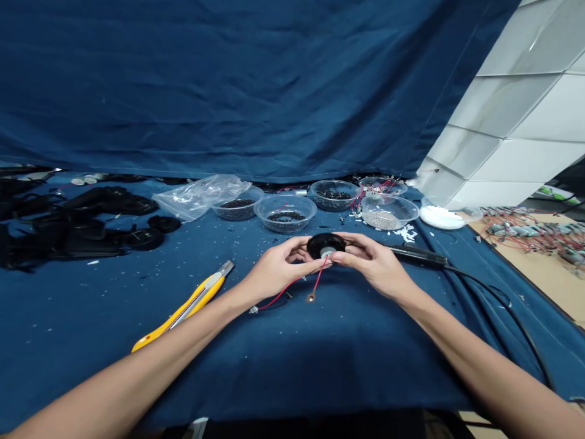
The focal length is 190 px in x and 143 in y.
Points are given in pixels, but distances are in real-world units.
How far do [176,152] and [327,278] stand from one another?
583 millimetres

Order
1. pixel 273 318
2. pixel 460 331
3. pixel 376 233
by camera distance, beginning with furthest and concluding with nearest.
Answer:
1. pixel 376 233
2. pixel 273 318
3. pixel 460 331

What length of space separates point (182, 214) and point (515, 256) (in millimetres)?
781

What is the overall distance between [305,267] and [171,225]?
361mm

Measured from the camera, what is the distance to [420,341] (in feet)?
0.841

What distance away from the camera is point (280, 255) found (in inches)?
10.17

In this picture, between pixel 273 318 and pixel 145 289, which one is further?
pixel 145 289

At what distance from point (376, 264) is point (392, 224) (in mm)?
273

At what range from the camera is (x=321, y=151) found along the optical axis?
0.514 m

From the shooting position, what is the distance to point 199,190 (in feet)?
1.752

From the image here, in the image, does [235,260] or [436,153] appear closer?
[235,260]

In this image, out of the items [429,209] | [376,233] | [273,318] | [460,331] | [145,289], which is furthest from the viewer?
[429,209]

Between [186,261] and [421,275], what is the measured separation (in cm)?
45.1

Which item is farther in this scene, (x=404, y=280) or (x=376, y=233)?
(x=376, y=233)

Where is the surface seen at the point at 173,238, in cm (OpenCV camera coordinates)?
(-24.9, 5.5, 43.5)

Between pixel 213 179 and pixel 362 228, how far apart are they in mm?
430

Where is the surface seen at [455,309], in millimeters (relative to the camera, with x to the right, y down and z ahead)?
(268, 197, 290)

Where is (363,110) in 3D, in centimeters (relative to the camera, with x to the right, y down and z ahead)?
(16.8, -34.1, 43.7)

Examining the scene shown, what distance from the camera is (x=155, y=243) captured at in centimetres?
42.1

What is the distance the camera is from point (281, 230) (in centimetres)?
44.6

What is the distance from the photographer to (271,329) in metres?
0.275

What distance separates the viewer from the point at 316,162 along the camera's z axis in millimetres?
545

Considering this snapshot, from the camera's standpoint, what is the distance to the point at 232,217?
1.588 ft
